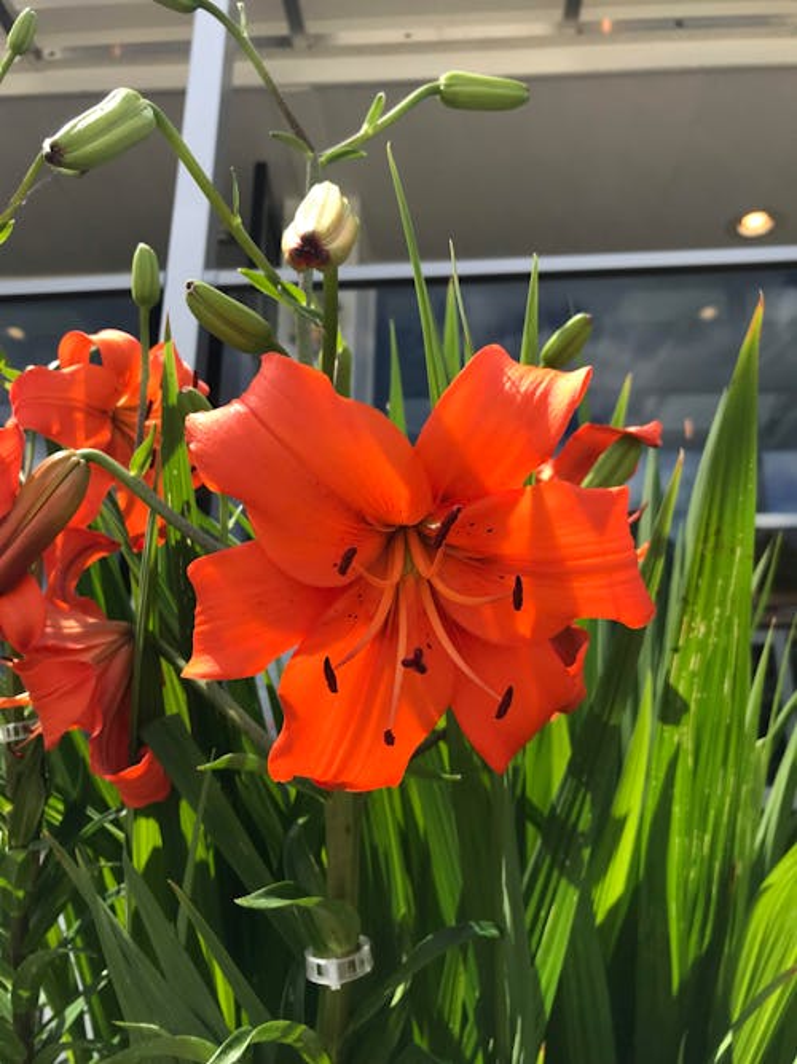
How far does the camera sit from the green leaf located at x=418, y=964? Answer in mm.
Approx. 425 mm.
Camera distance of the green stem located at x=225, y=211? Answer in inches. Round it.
Approx. 18 in.
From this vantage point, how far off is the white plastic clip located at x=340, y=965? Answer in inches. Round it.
Approx. 16 in.
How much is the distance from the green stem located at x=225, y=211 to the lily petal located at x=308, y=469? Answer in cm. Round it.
Approx. 11 cm.
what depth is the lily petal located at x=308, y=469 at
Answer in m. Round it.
Approx. 0.41 m.
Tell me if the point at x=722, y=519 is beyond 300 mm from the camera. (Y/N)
Y.
